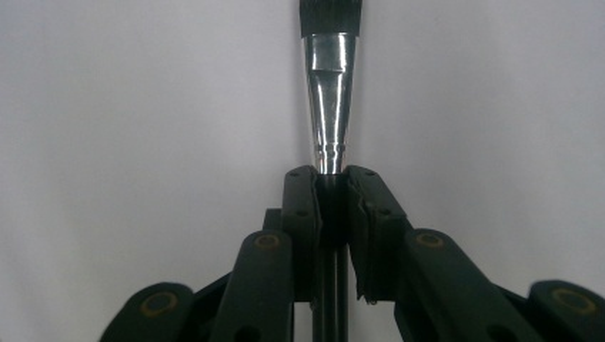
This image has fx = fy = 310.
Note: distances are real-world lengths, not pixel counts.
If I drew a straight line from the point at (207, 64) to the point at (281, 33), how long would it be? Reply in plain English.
Best guess: 3 cm.
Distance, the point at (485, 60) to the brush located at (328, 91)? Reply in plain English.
My estimate is 7 cm.
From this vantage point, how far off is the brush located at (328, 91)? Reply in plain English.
Close to 8 cm.
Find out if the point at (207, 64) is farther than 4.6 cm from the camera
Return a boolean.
true
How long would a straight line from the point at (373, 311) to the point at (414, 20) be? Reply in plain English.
Close to 10 cm.
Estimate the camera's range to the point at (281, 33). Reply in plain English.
Close to 11 cm.
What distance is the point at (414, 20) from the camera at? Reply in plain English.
It's about 11 cm away.
